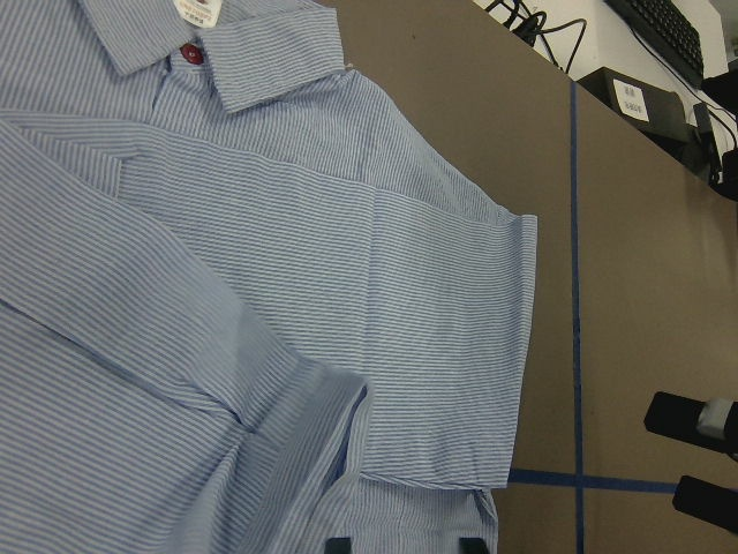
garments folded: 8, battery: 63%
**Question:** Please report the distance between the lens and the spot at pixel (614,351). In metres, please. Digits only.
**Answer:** 0.537

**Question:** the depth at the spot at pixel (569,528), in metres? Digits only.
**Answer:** 0.438

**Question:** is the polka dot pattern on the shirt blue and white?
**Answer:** the shirt has thin stripes, not polka dots.

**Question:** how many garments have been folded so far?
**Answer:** 8 garments have been folded so far.

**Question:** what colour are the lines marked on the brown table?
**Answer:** the lines on the table are blue.

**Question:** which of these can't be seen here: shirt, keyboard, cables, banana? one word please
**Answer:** banana

